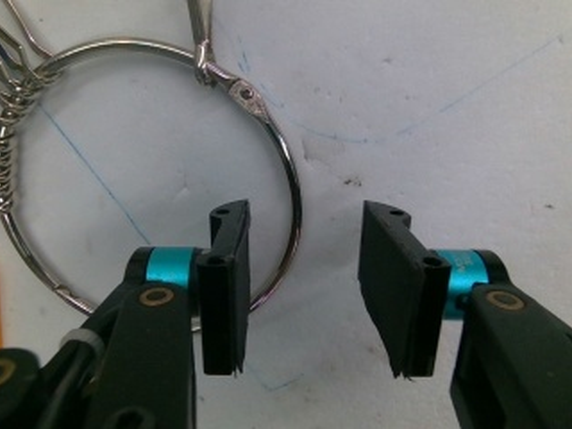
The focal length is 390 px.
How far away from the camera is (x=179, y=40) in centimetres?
10.2

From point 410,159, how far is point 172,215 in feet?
0.233

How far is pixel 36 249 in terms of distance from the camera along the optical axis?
11.8 centimetres

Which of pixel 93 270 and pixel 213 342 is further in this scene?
pixel 93 270

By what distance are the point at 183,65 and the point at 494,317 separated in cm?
9.2

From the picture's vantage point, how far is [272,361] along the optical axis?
13.1 centimetres

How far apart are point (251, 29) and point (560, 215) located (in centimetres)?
10.3

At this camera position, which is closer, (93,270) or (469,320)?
(469,320)

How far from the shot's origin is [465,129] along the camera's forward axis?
0.109 metres

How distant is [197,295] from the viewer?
0.075m

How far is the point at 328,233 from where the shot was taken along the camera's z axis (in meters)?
0.117

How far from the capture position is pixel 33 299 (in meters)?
0.123

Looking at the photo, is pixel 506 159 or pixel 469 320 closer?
pixel 469 320

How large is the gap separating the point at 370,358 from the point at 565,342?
78mm

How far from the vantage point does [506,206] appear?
0.379 ft

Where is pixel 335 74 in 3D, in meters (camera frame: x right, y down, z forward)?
(0.013, -0.038, 0.104)

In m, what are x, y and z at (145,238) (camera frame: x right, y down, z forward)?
(-0.043, 0.007, 0.117)
